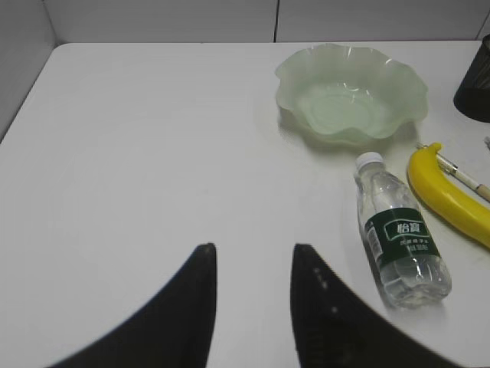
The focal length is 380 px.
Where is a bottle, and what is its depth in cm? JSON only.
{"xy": [416, 279], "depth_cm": 32.6}
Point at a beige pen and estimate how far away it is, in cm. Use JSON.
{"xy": [446, 165], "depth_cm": 48.4}
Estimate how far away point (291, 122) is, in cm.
54.3
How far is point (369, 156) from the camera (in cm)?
44.8
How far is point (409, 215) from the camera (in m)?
0.367
